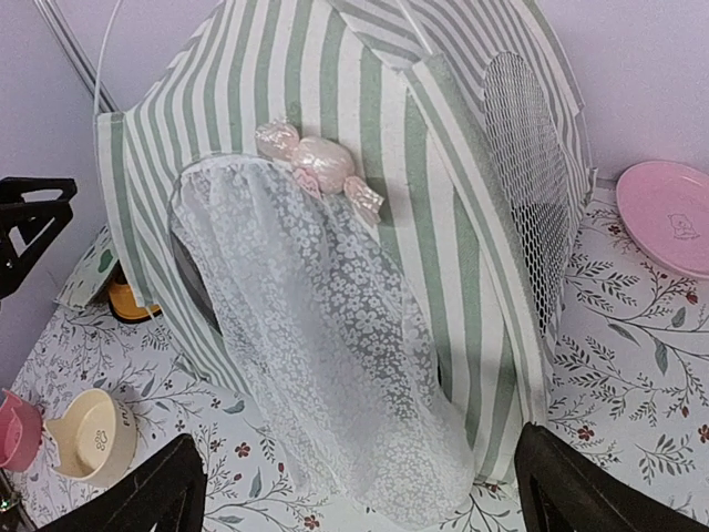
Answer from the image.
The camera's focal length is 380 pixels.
(1) what is the distance from camera to pixel (612, 195) minus the distance to pixel (666, 343)
Solution: My estimate is 13.2cm.
(2) What is the depth value of pixel (441, 512)?
Solution: It's about 24.5cm away.
(3) So how far is pixel (517, 474) from pixel (417, 412)?
Solution: I'd say 11.9cm.
(4) For this image, determine the depth of pixel (417, 412).
Solution: About 20.7cm from the camera.
(5) Depth of pixel (166, 233) from the viewer?
Solution: Around 24.4cm.
(6) Which is closer: pixel (183, 364), pixel (517, 474)?
Solution: The nearer one is pixel (517, 474).
